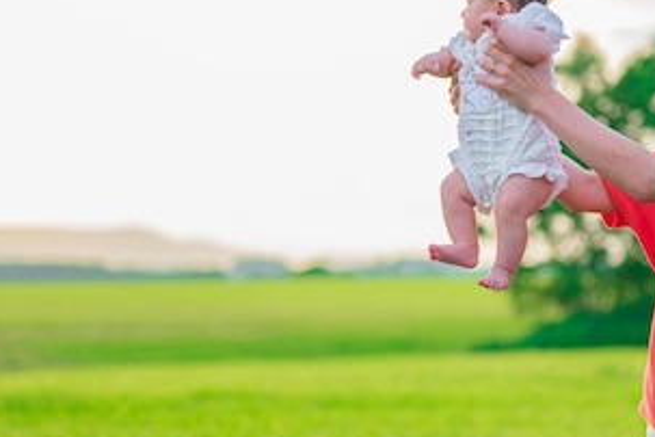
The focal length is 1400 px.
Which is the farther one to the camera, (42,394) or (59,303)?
(59,303)

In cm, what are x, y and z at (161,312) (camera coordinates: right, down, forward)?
(-534, 302, 4538)

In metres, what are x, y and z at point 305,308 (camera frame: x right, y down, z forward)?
(-0.72, 3.02, 47.31)

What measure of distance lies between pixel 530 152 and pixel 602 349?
102 ft

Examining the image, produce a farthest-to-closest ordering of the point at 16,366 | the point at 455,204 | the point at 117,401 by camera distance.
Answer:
the point at 16,366 → the point at 117,401 → the point at 455,204

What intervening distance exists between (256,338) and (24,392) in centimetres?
1841

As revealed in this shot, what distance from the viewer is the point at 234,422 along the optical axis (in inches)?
606

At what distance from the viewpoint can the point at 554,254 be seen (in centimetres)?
3733

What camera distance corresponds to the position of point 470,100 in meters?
4.11

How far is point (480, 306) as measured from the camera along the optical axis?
46.2 meters

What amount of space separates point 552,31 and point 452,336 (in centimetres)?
3564

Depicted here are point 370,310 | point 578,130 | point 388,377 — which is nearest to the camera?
point 578,130

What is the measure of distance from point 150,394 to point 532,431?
6.35 m

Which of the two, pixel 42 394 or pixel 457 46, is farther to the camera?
pixel 42 394

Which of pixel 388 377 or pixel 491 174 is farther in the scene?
pixel 388 377

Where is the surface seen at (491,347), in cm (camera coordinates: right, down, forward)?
(427, 334, 3632)

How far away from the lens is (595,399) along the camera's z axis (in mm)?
17912

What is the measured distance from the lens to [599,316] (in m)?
36.6

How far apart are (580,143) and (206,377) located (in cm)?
1956

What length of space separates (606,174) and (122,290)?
2137 inches

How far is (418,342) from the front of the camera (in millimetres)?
38311

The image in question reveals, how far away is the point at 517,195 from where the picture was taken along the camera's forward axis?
3996 millimetres

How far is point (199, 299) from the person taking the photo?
5205 cm
